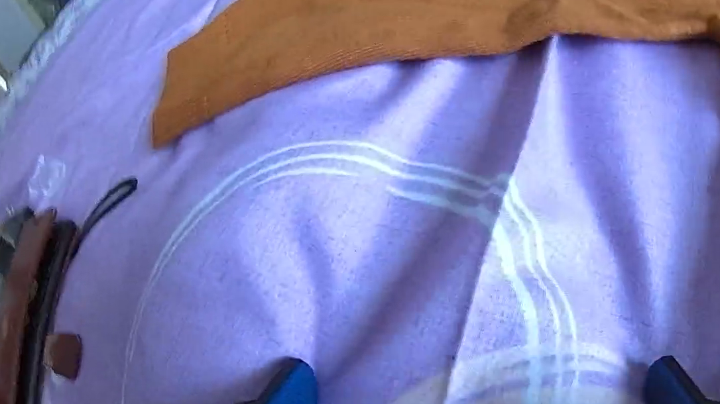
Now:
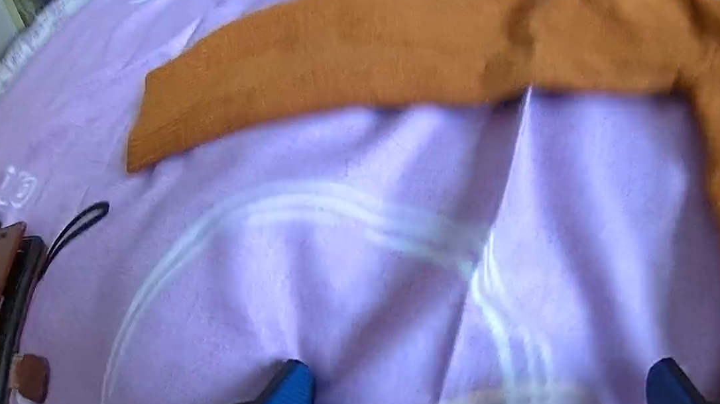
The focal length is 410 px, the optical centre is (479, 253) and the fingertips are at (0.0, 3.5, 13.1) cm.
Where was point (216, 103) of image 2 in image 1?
[238, 71]
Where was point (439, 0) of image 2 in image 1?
out of view
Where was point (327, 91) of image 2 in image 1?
[349, 50]
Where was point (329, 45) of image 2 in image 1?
[350, 5]
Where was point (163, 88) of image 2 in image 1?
[186, 62]
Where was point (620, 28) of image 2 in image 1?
out of view
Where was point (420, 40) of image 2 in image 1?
out of view
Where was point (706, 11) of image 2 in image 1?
out of view
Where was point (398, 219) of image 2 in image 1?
[419, 173]
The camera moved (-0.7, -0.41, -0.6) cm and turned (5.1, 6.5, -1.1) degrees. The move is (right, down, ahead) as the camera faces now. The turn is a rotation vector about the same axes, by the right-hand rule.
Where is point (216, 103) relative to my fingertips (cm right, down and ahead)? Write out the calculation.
Match in image 1: (238, 71)
Lens distortion: too large to triangulate
Estimated depth ≈ 15.2 cm
Right of the camera ≈ -12.2 cm
Down from the camera ≈ -7.0 cm
Offset = (right, down, depth) - fingertips = (-12.2, -7.0, 15.2) - (0.0, 3.5, 13.1) = (-12.2, -10.5, 2.1) cm
Between the fingers? no
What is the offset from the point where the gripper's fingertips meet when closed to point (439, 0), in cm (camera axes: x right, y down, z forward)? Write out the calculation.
Match in image 1: out of view, so can't triangulate
Estimated depth ≈ 18.7 cm
Right of the camera ≈ -2.1 cm
Down from the camera ≈ -13.4 cm
Offset = (right, down, depth) - fingertips = (-2.1, -13.4, 18.7) - (0.0, 3.5, 13.1) = (-2.1, -16.9, 5.6) cm
Between the fingers? no
